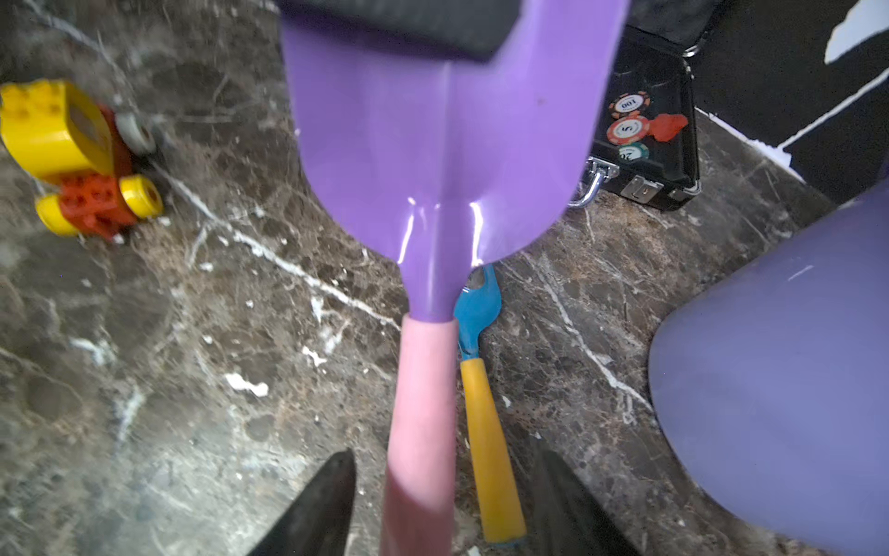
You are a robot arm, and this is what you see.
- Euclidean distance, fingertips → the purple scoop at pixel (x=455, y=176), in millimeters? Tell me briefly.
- I'd put it at 79 mm.
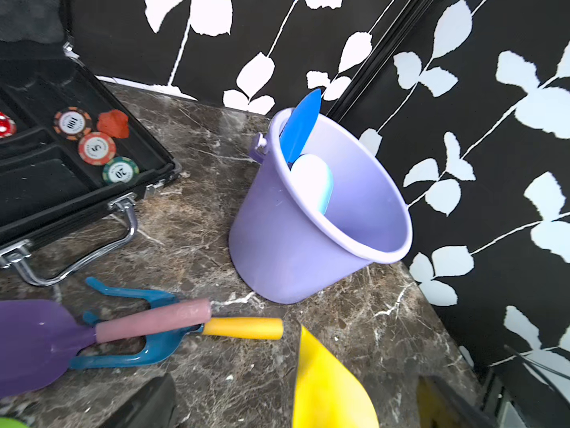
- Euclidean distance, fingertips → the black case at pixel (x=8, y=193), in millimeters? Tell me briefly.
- I'd put it at 340 mm.
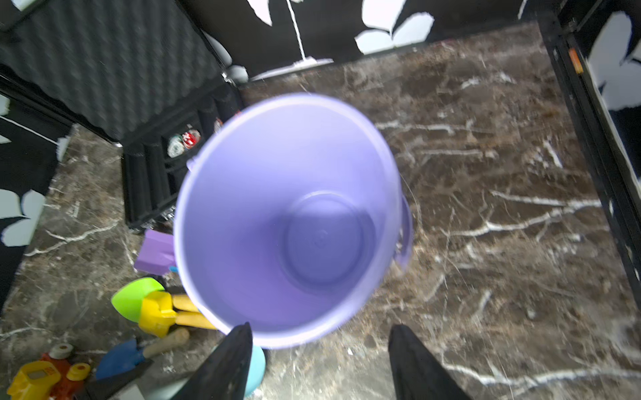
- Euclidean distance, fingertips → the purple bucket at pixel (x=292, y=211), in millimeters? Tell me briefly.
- I'd put it at 289 mm.
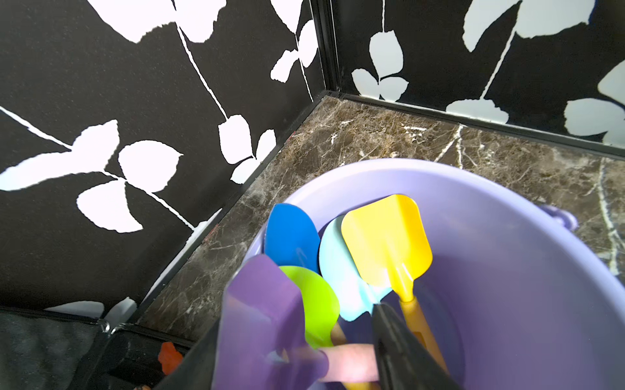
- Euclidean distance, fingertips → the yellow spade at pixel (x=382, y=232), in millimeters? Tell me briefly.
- I'd put it at 116 mm.
